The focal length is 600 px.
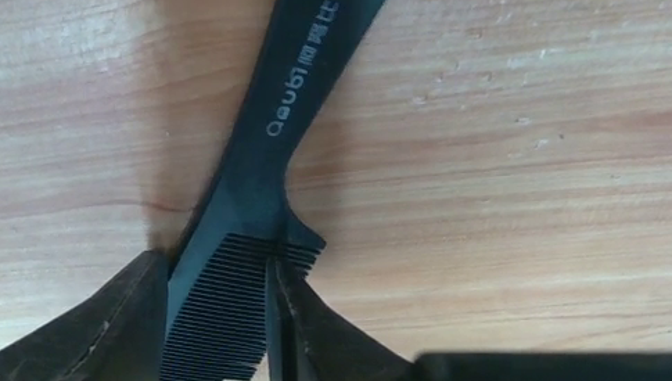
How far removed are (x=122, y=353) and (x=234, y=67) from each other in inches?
2.27

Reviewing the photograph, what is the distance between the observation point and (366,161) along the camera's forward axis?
0.13 meters

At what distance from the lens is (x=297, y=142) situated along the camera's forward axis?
0.12 meters

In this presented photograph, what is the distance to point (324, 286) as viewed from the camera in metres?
0.16

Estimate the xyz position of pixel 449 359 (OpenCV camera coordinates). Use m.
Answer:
(0.006, 0.010, 0.035)

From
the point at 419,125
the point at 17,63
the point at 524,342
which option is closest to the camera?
the point at 17,63

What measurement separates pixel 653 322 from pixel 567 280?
3.5 centimetres

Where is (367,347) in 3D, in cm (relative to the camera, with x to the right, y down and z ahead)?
(0.4, 2.0, 7.8)

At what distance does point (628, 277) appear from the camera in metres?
0.17

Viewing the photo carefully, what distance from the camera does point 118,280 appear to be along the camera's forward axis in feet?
0.38

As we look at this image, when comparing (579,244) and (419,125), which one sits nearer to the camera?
(419,125)

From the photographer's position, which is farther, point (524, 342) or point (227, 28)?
point (524, 342)

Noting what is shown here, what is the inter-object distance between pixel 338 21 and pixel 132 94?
1.67 inches

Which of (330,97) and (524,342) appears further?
(524,342)

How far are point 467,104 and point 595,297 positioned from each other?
78mm

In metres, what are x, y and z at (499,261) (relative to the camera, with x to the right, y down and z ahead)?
(0.040, 0.018, 0.158)

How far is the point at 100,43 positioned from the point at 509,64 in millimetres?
77

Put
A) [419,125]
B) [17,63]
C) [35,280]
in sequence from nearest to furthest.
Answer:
[17,63] → [419,125] → [35,280]

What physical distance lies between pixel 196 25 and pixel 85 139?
0.119 feet

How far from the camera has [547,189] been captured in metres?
0.14

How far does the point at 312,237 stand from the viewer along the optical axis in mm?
145

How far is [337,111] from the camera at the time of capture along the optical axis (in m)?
0.12

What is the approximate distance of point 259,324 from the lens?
0.316 ft
